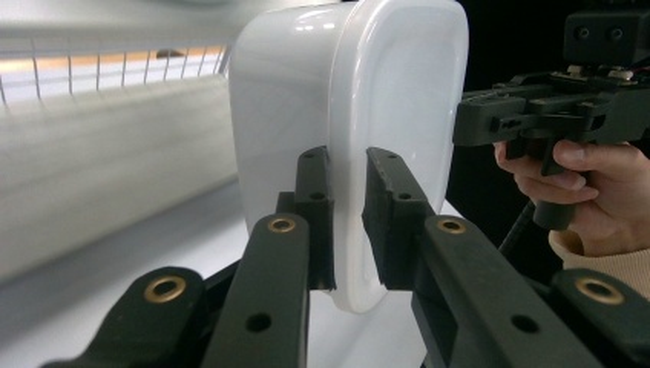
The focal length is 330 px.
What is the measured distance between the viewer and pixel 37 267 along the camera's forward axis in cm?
24.6

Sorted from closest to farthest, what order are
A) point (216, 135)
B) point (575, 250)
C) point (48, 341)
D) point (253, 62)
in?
1. point (253, 62)
2. point (48, 341)
3. point (575, 250)
4. point (216, 135)

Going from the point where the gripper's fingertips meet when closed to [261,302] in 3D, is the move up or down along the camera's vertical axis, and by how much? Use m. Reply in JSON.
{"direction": "down", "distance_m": 0.024}

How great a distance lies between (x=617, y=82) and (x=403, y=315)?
11.99 inches

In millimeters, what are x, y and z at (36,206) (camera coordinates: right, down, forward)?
(-226, 17, 258)

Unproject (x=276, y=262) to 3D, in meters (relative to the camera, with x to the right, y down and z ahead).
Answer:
(-0.009, 0.015, 0.064)

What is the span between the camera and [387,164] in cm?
10.3

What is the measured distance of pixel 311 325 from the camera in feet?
1.08

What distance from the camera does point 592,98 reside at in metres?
0.19

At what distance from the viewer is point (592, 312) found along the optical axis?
0.179ft

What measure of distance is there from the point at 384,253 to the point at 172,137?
33.7 centimetres

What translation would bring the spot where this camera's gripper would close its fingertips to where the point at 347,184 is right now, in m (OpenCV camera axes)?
(0.004, 0.005, 0.018)

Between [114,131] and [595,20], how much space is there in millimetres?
406

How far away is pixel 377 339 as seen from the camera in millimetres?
358

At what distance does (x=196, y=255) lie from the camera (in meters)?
0.31

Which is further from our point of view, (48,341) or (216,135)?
(216,135)

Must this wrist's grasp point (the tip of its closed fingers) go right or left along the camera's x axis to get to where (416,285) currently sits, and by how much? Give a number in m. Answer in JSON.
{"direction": "right", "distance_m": 0.018}

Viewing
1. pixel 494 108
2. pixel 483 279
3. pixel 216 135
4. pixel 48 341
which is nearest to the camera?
pixel 483 279

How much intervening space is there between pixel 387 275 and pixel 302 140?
0.07 m

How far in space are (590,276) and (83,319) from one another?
300 millimetres

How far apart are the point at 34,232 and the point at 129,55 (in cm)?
25.1

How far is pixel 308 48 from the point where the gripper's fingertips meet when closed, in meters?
0.05

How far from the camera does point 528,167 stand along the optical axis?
0.24 meters

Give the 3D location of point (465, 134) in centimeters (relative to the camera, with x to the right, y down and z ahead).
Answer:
(8.1, -2.9, 19.1)

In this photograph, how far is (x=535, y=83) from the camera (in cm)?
24.1

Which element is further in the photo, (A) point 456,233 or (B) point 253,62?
(B) point 253,62

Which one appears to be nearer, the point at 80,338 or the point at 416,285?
the point at 416,285
